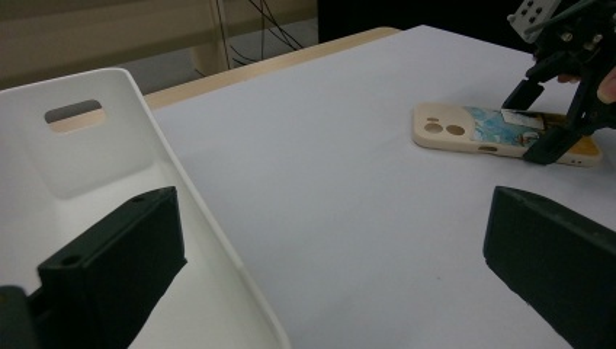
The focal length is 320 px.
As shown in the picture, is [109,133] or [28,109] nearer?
[28,109]

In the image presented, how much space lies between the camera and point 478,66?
475mm

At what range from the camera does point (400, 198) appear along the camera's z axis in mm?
269

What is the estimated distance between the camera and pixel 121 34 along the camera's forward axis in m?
1.377

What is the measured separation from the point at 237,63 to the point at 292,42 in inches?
15.26

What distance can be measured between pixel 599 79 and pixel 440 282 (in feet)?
0.673

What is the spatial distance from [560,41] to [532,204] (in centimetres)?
29.2

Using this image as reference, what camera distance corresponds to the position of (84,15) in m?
1.270

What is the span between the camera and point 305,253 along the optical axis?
0.228m

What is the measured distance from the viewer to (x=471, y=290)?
0.205m

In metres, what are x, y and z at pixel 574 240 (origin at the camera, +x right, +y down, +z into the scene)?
(0.053, 0.013, 0.062)

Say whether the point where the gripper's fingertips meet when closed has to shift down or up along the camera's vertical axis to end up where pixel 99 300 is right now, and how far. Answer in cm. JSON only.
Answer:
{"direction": "down", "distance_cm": 1.7}

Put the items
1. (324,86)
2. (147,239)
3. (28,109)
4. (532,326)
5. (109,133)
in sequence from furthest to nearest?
1. (324,86)
2. (109,133)
3. (28,109)
4. (532,326)
5. (147,239)

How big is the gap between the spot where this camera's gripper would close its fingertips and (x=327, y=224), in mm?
139

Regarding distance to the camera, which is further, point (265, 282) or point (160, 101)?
point (160, 101)

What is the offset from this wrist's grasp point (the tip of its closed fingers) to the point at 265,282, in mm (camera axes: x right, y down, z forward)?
(-38, 65, 98)

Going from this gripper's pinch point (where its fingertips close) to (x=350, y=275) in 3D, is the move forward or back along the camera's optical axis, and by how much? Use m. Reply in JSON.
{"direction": "forward", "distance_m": 0.101}

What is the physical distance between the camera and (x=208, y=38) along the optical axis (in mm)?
1606

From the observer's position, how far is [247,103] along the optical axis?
1.313 feet

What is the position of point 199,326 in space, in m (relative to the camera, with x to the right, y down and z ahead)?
(-0.065, 0.092, 0.191)

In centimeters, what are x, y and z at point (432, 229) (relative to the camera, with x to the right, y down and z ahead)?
(9.7, 4.2, 24.3)

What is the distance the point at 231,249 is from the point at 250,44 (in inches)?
91.12

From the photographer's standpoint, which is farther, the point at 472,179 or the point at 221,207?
the point at 472,179

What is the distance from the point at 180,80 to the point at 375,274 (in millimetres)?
2126

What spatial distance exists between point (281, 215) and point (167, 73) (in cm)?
221.5

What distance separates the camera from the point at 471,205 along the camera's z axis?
26.1 cm

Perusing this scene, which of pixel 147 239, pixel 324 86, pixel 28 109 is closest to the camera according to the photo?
pixel 147 239
